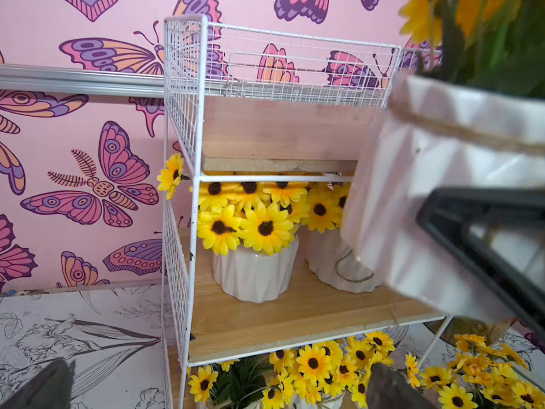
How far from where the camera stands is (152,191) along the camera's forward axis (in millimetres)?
573

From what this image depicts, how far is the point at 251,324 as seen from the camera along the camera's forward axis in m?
0.288

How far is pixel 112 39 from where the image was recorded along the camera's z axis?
437 millimetres

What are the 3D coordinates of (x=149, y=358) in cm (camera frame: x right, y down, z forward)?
(-21.7, 25.4, 48.4)

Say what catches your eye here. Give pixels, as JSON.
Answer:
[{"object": "shelves", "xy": [183, 134]}]

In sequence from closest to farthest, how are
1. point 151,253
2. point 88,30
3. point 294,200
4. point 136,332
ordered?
1. point 294,200
2. point 88,30
3. point 136,332
4. point 151,253

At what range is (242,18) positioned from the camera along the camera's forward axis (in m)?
0.501

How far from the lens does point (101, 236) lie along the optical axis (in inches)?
22.55

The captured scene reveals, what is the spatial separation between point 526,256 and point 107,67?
1.762ft

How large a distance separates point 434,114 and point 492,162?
2.3 cm

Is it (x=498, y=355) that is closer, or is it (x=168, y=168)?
(x=168, y=168)

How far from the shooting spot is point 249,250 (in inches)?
11.18

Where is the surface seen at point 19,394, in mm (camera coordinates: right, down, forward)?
(-66, 47, 66)

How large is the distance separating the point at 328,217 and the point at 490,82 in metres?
0.177

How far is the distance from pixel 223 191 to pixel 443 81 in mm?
151

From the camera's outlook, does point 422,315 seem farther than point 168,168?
Yes

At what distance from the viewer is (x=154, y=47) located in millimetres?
467

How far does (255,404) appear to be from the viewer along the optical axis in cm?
34.9
